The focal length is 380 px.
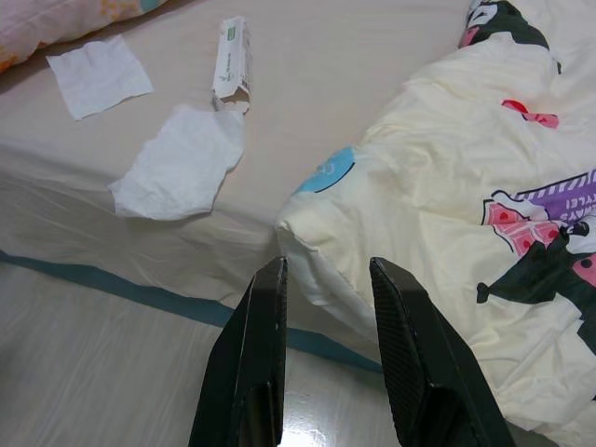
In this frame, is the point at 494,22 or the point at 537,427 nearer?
the point at 537,427

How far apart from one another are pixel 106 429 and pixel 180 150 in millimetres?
596

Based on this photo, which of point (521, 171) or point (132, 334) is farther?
point (132, 334)

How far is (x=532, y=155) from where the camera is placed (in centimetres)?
39.8

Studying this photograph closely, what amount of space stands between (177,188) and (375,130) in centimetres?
21.7

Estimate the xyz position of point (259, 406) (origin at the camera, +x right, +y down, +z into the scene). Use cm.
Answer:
(-0.8, 3.4, 6.9)

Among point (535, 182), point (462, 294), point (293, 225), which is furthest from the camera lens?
point (535, 182)

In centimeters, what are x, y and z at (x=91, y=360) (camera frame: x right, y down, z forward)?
(-42.7, 28.6, 77.1)

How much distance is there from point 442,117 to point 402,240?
175mm

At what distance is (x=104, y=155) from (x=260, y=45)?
262 mm

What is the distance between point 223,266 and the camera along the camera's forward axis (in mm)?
475

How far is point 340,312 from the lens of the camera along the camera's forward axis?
1.089ft

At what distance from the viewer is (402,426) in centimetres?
8.0

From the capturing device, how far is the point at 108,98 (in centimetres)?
45.9

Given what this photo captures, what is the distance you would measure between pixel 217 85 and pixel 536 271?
39.2 cm

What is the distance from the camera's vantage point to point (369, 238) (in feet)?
1.000

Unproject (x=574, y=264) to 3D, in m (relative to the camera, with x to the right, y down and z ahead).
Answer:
(0.258, 0.041, 0.359)

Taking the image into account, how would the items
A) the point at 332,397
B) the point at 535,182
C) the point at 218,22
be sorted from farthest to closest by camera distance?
the point at 332,397 → the point at 218,22 → the point at 535,182

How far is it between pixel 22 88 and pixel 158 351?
1.788 feet

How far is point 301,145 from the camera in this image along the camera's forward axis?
44.5 cm

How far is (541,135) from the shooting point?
1.366 feet

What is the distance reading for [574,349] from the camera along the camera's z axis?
339 millimetres

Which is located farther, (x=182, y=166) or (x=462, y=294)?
(x=182, y=166)
